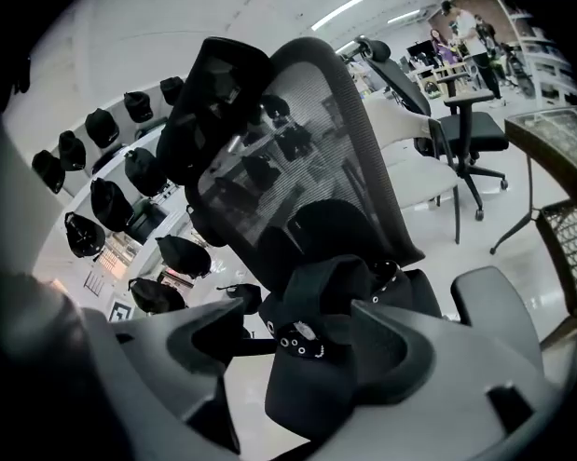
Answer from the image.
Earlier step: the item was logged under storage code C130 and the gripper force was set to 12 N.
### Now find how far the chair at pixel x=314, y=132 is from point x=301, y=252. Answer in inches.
About 10.2 in.

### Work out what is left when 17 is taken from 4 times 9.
19 is left

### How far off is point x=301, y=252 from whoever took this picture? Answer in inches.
About 13.5 in.

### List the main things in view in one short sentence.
In view are office chairs, a pale chair, many black caps or bags along the wall, a dark fabric item with eyelets, shelves, a table and some people in the background.

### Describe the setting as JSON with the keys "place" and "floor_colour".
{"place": "indoor room like an office or workshop", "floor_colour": "white"}

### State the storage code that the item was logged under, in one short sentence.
The item was logged under storage code C130.

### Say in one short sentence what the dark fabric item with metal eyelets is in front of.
The dark fabric item with metal eyelets is in front of the mesh back of an office chair.

